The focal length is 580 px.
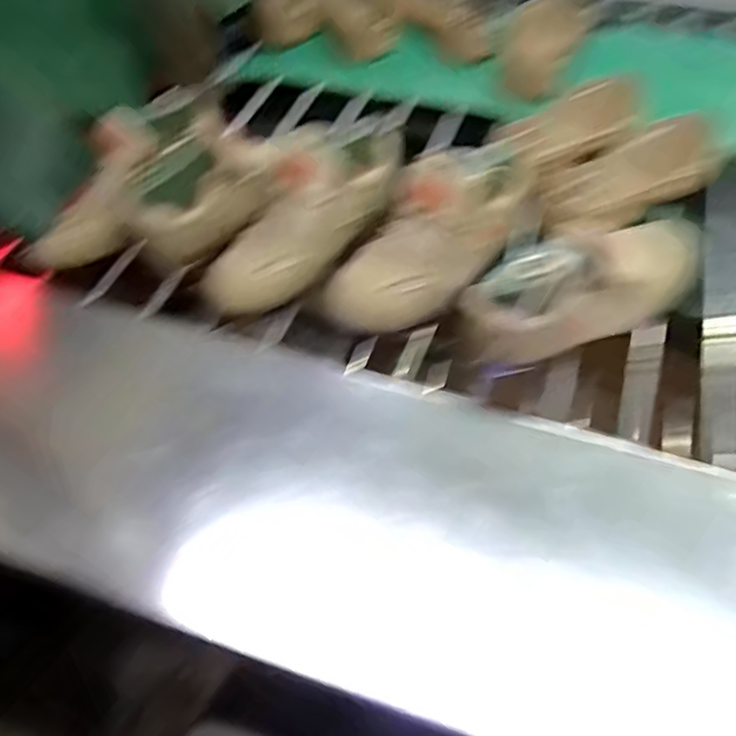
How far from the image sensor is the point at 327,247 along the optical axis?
0.600m

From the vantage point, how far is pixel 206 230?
0.612 metres

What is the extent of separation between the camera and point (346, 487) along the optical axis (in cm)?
49.6

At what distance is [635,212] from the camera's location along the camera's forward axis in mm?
648

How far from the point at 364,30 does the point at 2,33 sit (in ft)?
1.598

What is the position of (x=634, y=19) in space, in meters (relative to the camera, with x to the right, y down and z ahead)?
(0.413, -0.540, 0.896)

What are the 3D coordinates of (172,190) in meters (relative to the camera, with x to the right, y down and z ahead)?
(-0.196, -0.179, 0.580)

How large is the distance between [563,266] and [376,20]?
608 mm

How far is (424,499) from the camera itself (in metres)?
0.483

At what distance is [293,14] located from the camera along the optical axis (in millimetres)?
889

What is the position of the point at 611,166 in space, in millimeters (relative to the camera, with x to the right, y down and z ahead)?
(287, -238, 682)

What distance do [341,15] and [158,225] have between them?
0.498 metres

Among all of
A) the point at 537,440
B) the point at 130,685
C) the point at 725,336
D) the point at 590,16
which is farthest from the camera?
the point at 130,685

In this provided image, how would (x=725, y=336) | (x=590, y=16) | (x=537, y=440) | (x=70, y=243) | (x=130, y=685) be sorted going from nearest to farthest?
(x=537, y=440), (x=725, y=336), (x=70, y=243), (x=590, y=16), (x=130, y=685)

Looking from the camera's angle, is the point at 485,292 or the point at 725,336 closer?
the point at 485,292

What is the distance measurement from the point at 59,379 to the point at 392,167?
1.345ft

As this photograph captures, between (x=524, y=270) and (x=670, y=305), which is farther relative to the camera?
(x=670, y=305)

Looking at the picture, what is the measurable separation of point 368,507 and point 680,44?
0.845 m

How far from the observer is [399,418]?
49.2 centimetres

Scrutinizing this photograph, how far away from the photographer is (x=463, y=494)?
0.474 m

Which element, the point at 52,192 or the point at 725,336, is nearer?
the point at 725,336

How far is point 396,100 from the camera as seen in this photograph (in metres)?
0.803

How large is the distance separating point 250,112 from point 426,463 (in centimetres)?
57.6
